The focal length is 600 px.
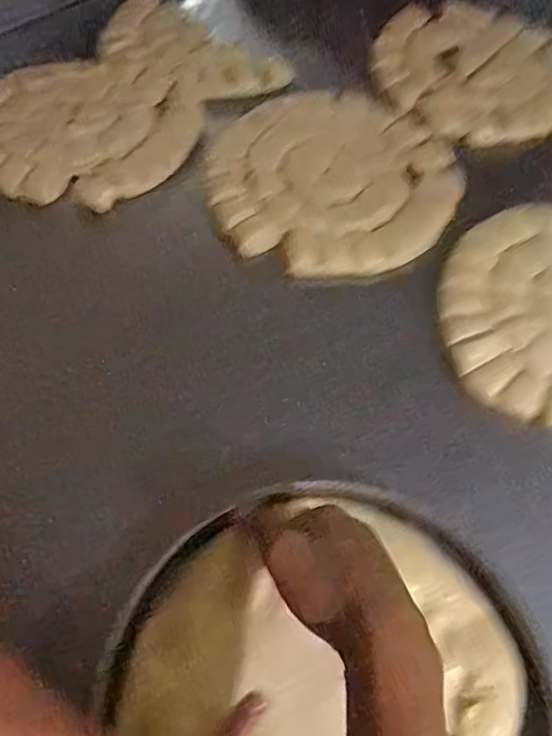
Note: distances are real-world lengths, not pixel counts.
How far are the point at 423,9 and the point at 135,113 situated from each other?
0.487 meters

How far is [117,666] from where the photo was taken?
43.8cm

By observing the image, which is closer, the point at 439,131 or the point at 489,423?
the point at 489,423

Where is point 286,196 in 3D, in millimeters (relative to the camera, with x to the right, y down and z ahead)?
(13, -201, 703)

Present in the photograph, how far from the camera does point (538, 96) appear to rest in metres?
0.820

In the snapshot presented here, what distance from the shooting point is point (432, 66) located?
2.748 feet

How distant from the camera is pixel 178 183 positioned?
712 millimetres

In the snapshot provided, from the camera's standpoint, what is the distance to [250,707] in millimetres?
430

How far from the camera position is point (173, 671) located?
439 millimetres

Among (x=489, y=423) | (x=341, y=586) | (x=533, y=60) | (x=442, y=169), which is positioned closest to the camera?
(x=341, y=586)

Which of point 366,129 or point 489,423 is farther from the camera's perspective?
point 366,129

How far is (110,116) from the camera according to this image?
0.739 meters

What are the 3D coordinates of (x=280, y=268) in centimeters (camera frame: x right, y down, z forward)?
(0.6, -11.0, 65.8)

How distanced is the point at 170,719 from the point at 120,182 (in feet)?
1.830

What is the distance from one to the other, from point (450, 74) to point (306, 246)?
376 millimetres

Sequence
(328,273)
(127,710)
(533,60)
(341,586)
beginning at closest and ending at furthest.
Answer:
(341,586) < (127,710) < (328,273) < (533,60)

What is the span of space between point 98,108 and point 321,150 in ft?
0.915

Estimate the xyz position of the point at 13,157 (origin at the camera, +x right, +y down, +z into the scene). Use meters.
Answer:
(-0.304, -0.244, 0.704)

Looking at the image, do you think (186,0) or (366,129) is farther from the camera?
(186,0)

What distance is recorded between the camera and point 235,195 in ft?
2.281

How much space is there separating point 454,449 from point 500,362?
0.105 metres

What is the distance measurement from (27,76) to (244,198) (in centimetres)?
33.7

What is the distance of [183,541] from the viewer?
1.547 feet
